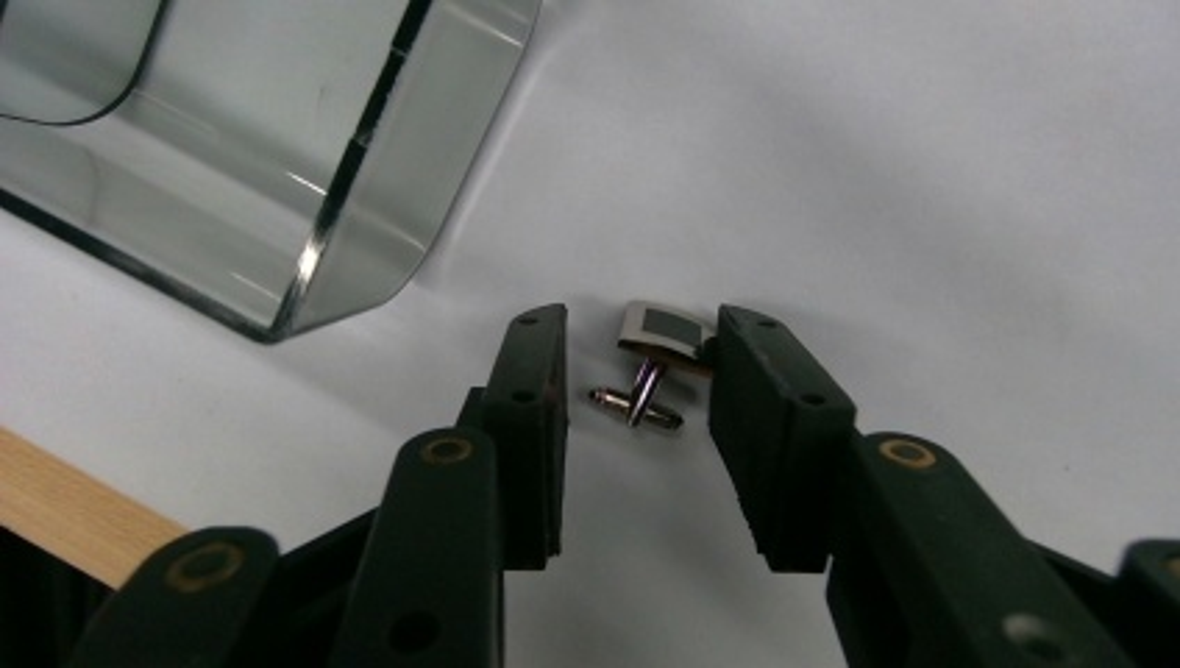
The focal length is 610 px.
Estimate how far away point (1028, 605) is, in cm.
4.6
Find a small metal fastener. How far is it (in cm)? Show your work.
Location: (666, 335)
Endpoints: (632, 426), (681, 311)
Span in the image = √((681 - 632)² + (426 - 311)²) = 125 px
True span ≈ 2.2 cm
Distance from the camera = focal length · true span / span in the image = 610 · 2.2 / 125 = 10.7 cm
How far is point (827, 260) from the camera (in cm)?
10.6
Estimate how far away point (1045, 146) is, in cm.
10.1
